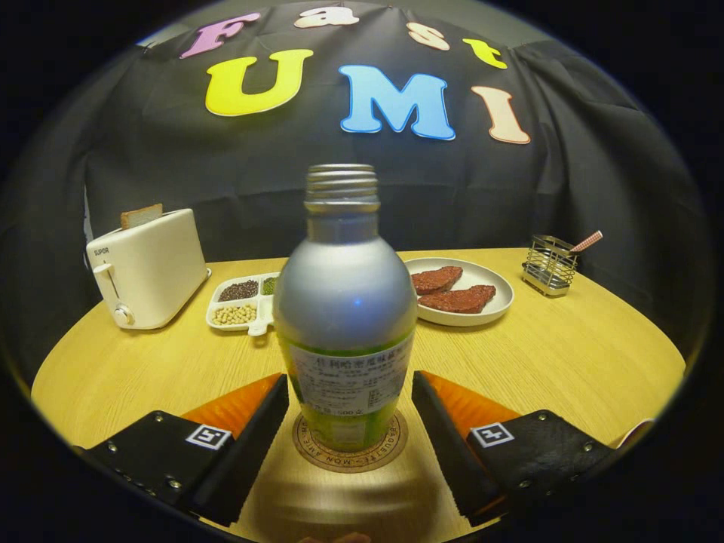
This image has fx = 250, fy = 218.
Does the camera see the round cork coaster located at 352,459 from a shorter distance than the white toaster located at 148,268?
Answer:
Yes.
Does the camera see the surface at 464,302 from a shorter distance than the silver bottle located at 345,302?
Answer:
No.
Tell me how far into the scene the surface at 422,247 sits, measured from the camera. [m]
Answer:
That's 0.697 m.
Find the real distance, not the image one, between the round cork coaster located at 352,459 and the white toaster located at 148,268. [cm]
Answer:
Just about 33.1 cm.
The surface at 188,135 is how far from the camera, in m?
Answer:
Around 0.413 m.
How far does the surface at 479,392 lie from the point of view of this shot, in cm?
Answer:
It's 17.8 cm away.
